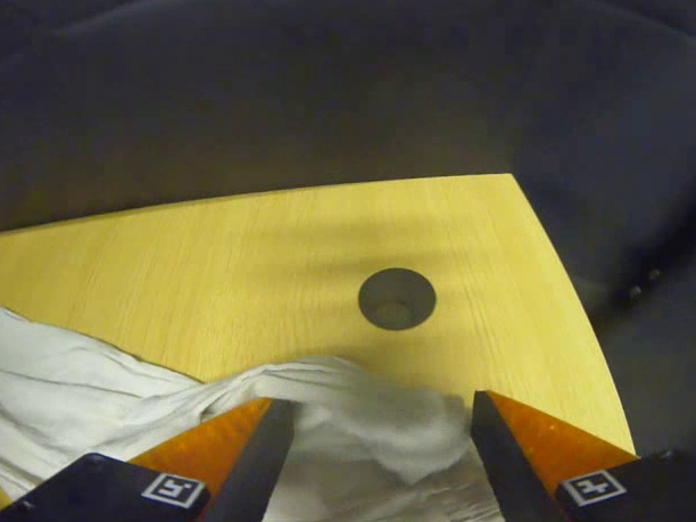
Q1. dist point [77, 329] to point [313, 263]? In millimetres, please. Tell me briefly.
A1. ~214 mm

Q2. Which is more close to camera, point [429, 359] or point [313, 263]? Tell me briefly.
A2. Point [429, 359] is the nearer one.

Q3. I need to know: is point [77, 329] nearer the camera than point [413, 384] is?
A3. no

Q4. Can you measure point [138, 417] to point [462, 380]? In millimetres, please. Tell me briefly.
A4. The distance is about 202 mm.

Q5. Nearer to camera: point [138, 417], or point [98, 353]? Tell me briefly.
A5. Point [138, 417] is in front.

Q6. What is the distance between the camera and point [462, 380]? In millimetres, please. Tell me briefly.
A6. About 194 mm from the camera.

